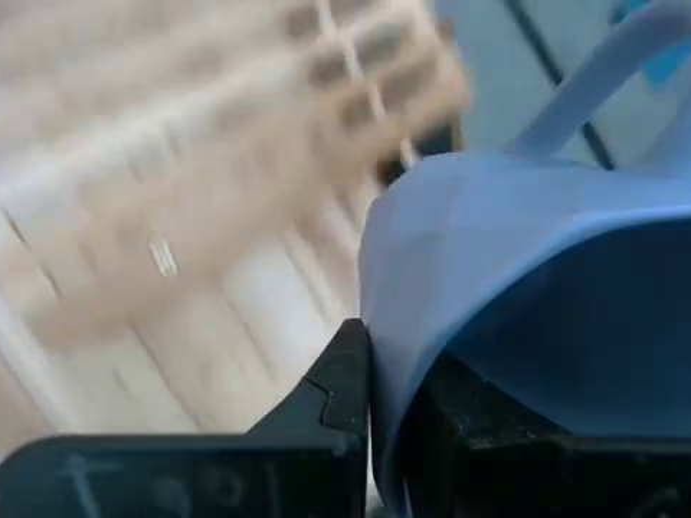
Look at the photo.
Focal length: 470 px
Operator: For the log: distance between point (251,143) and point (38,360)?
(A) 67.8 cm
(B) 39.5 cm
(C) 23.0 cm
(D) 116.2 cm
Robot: C
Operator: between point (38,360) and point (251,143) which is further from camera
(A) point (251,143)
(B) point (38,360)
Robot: B
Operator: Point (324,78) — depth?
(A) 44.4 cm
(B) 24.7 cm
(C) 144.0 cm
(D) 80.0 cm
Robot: B
